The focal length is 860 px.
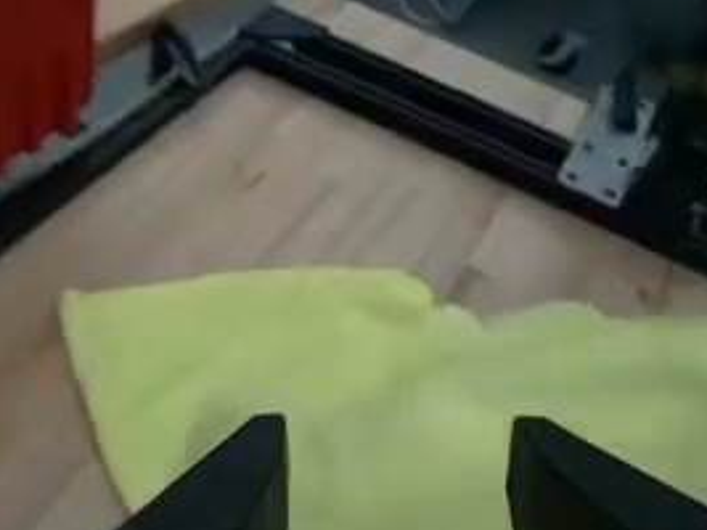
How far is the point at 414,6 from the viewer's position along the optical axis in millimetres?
3075

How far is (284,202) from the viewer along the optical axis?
24.88 inches

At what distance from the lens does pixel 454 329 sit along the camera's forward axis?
1.499 ft

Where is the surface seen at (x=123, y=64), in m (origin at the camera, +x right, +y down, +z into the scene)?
(-0.187, -0.161, 0.701)

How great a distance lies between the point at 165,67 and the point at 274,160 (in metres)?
0.130

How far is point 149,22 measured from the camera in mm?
716

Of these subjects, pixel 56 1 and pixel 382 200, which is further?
pixel 382 200

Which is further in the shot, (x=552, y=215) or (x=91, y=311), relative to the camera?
(x=552, y=215)

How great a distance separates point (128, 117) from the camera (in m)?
0.649

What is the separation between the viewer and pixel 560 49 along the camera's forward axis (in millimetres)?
2924

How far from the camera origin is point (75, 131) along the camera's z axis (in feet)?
1.946

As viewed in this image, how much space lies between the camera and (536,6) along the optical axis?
3279 millimetres

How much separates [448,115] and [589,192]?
139 millimetres

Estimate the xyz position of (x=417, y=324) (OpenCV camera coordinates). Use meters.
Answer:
(0.034, 0.032, 0.460)

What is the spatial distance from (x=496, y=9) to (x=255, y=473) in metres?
3.283

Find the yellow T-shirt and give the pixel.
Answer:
[387,401]
